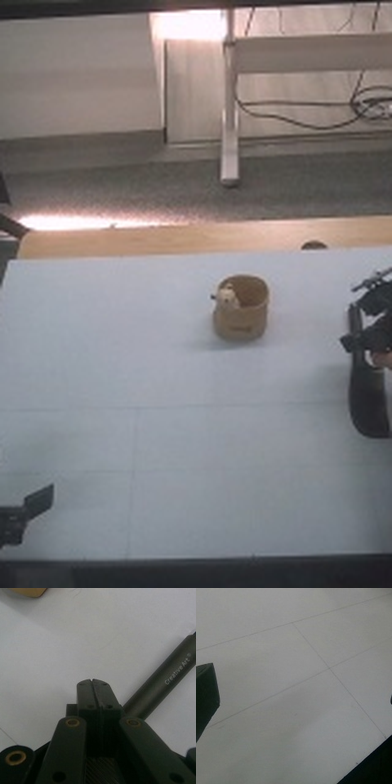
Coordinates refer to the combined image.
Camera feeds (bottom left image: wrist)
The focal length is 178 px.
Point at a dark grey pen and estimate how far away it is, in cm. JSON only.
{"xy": [167, 672], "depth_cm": 13.1}
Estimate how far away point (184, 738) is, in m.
0.136
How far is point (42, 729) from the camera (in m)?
0.152
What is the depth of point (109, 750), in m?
0.077
